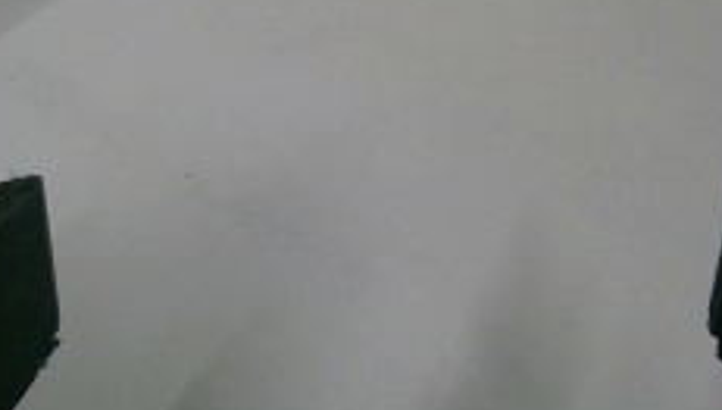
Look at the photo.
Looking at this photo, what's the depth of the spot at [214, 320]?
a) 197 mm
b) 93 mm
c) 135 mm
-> c) 135 mm
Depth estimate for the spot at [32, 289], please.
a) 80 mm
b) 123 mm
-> a) 80 mm
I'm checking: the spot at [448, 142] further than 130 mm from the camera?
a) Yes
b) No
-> a) Yes
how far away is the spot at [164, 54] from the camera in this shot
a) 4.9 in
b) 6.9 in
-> b) 6.9 in
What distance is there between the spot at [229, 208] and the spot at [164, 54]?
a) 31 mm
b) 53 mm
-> b) 53 mm
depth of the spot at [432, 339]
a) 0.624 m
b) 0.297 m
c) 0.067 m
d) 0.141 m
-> d) 0.141 m
